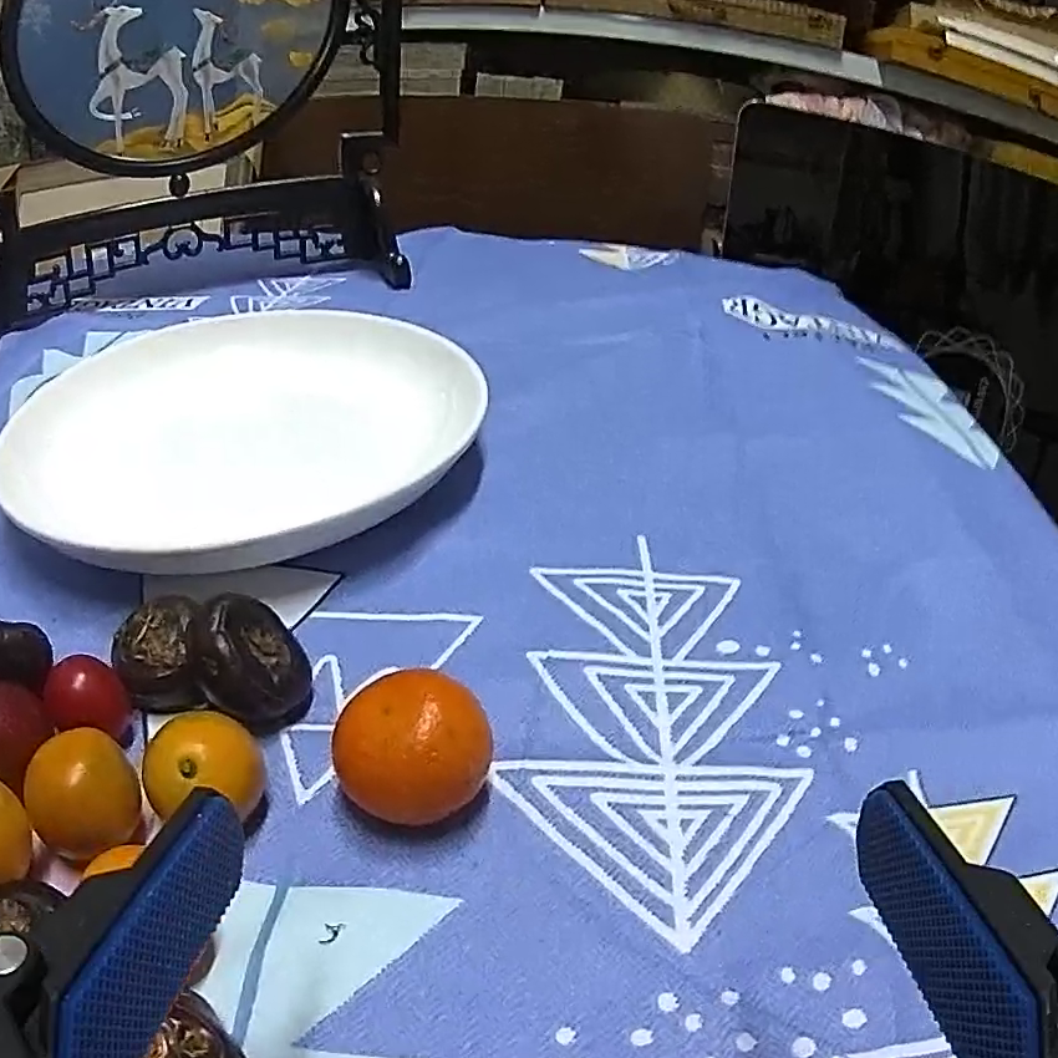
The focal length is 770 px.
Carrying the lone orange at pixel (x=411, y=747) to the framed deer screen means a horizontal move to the left in the frame.
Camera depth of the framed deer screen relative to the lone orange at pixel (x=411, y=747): farther.
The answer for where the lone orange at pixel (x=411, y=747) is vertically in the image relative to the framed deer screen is down.
